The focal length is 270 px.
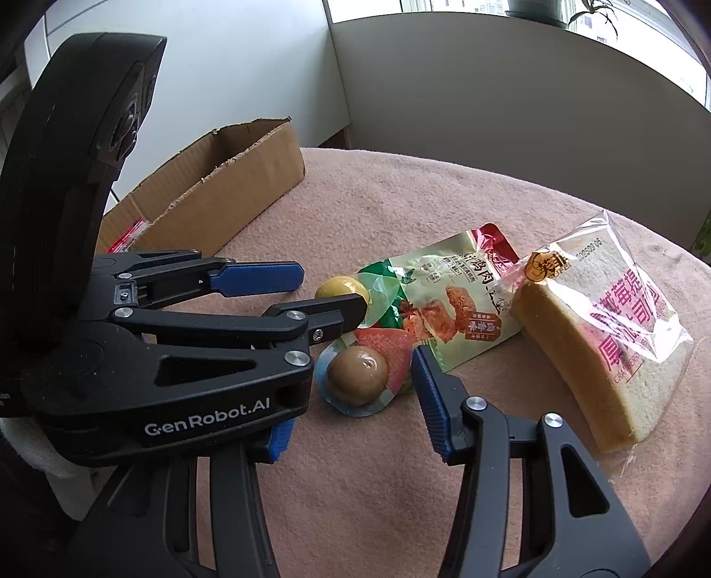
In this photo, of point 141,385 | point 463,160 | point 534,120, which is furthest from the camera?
point 463,160

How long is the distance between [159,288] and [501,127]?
2.225 feet

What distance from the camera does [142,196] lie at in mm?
243

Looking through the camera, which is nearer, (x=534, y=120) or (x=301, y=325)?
(x=301, y=325)

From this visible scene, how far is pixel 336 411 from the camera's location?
0.386 ft

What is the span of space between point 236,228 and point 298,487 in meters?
0.197

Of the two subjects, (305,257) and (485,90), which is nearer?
(305,257)

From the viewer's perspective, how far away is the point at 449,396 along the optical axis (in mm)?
78

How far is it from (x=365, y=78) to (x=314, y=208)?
57.4 cm

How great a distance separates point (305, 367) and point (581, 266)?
4.87 inches

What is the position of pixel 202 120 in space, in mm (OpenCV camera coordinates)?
(-257, -268, 347)

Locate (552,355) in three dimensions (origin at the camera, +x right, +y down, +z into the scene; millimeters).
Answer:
(91, 35, 101)

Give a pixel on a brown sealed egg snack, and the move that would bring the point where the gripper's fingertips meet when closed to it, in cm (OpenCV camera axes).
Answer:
(357, 376), offset (-0.1, 0.4, -2.0)

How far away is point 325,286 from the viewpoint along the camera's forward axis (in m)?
0.145

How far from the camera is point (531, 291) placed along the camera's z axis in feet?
0.336

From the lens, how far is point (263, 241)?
206 millimetres

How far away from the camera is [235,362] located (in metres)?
0.062

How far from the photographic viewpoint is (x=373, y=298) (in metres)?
0.144
